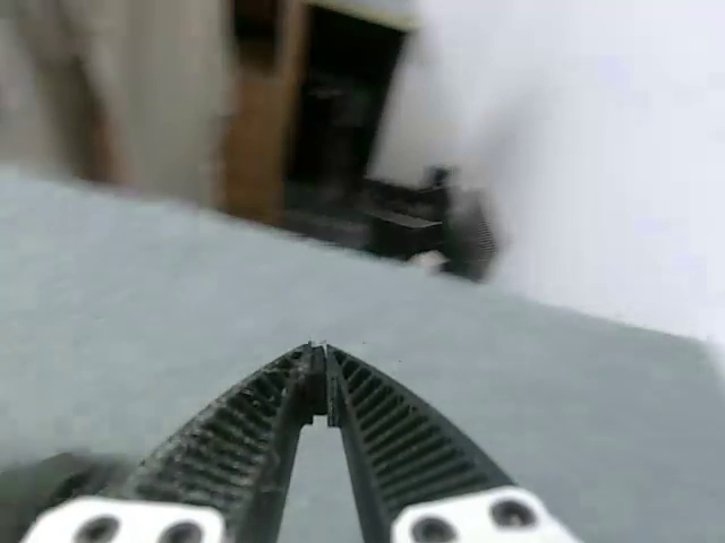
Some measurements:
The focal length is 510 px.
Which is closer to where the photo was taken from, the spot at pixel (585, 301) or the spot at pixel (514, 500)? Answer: spot at pixel (514, 500)
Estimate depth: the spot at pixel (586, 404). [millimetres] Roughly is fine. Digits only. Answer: 465
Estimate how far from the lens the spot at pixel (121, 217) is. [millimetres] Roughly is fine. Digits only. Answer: 535
